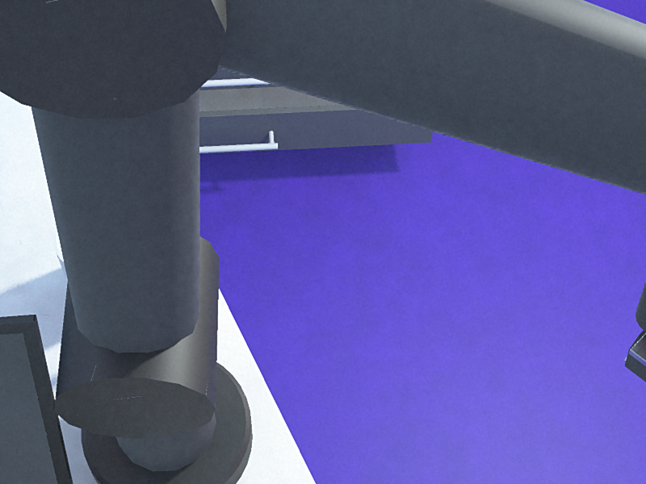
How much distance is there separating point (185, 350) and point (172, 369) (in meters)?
0.017

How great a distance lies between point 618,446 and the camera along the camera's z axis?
6.225 feet

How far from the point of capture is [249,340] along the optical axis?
1.988 metres

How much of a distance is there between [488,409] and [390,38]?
5.065 ft

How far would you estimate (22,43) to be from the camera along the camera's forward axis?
0.409 metres

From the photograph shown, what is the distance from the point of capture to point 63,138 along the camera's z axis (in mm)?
496

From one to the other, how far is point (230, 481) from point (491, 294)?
4.063ft

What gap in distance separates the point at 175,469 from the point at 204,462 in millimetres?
23

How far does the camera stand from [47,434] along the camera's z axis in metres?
0.791

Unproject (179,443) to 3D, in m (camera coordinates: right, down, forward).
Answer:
(-0.104, 0.147, 0.818)

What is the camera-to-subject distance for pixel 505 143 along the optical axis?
0.507m

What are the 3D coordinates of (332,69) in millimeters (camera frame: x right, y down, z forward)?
(4, -70, 454)

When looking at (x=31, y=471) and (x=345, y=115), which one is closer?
(x=31, y=471)

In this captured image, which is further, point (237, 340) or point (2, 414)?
point (237, 340)

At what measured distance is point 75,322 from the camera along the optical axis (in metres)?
0.700

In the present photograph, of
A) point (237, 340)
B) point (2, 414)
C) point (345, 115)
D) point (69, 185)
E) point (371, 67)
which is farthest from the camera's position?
point (345, 115)

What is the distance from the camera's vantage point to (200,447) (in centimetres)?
85.2

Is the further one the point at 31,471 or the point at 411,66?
the point at 31,471

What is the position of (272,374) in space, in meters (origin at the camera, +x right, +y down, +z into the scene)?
(-0.088, 0.231, 1.954)

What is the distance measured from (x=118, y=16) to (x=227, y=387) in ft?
1.748

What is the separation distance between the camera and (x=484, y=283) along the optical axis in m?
2.054

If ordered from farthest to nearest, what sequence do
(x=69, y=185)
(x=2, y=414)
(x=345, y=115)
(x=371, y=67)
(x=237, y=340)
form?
(x=345, y=115), (x=237, y=340), (x=2, y=414), (x=69, y=185), (x=371, y=67)

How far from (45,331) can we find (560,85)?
1.953 ft
